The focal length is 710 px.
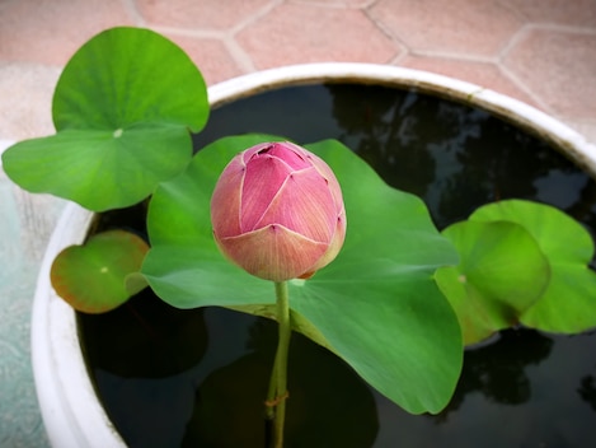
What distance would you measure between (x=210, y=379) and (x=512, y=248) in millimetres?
316

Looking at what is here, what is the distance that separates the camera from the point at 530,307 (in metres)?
0.70

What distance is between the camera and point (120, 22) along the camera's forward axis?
1420mm

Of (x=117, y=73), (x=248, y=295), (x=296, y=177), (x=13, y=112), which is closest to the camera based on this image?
(x=296, y=177)

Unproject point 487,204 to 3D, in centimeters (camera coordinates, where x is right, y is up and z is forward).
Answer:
(21, 2, 80)

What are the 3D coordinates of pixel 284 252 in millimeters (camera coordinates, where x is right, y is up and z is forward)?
(-8, -16, 390)

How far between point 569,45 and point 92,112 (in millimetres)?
1147

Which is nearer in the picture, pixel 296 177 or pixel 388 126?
pixel 296 177

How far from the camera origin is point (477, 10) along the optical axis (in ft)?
5.05

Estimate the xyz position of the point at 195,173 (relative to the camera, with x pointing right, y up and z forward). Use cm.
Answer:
(-9, 4, 61)

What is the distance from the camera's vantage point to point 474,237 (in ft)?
2.33

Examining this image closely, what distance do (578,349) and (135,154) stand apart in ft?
1.55

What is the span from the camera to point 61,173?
1.99ft

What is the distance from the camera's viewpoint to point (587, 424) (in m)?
0.67

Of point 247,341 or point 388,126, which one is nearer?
point 247,341

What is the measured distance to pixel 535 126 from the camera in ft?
2.52

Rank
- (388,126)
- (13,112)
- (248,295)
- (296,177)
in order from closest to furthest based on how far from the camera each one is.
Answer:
1. (296,177)
2. (248,295)
3. (388,126)
4. (13,112)

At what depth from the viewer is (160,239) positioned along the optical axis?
57 cm

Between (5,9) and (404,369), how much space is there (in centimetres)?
128

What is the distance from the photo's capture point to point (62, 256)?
620 mm

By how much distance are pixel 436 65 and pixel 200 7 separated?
503mm

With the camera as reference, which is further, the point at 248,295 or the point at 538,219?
the point at 538,219

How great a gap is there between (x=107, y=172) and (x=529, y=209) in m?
0.45
